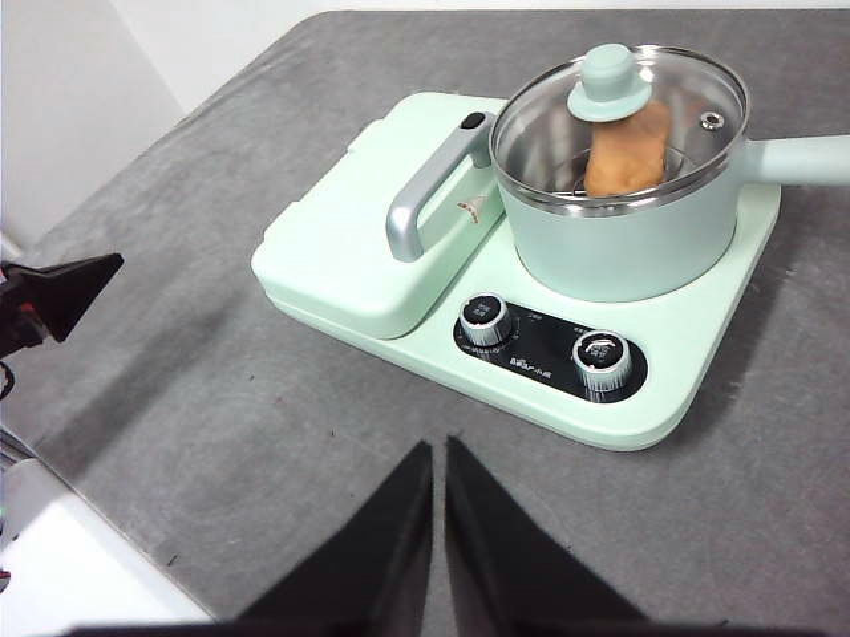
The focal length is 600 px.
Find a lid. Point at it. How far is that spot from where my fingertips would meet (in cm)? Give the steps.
Where the fingertips would meet: pixel (440, 460), depth ≈ 12.3 cm
Lid: pixel (538, 140), depth ≈ 41.5 cm
Forward = object depth - fingertip depth = 41.5 - 12.3 = 29.2 cm
Right of the fingertips ≈ 7.0 cm
Down from the fingertips ≈ -15.2 cm
Straight-line distance = sqrt(forward^2 + right^2 + down^2) = sqrt(29.2^2 + 7.0^2 + (-15.2)^2) = 33.7 cm
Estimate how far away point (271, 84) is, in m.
0.897
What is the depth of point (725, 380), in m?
0.402
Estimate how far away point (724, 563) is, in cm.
33.5
